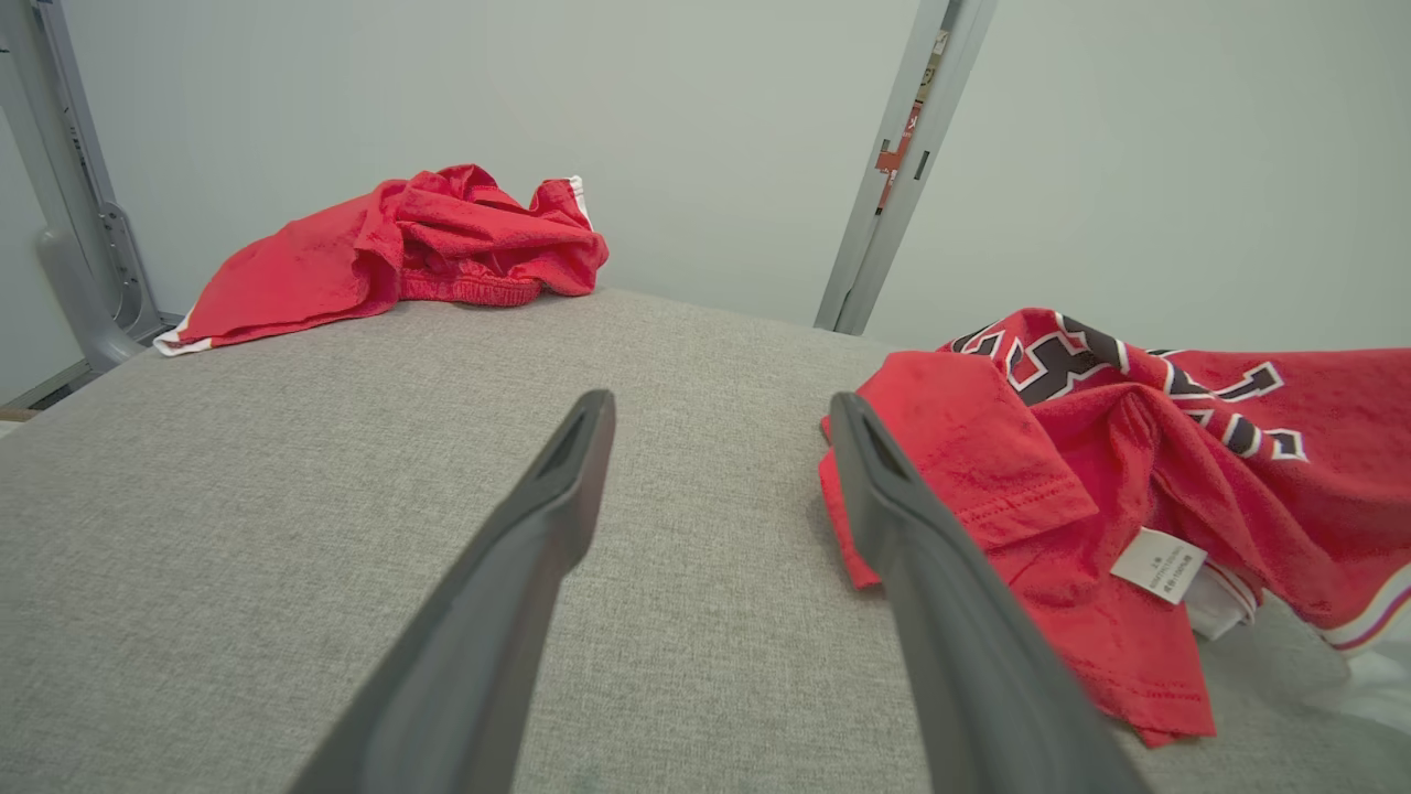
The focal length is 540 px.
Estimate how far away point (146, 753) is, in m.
0.140
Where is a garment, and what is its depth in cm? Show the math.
Location: (433, 238)
Opposite edges: (366, 195), (383, 311)
Apparent size = √((383 - 366)² + (311 - 195)²) = 117 px
Real size ≈ 7.6 cm
Depth = focal length × real size / apparent size = 540 × 7.6 / 117 = 35.1 cm
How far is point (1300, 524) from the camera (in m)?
0.200
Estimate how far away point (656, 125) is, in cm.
63.7
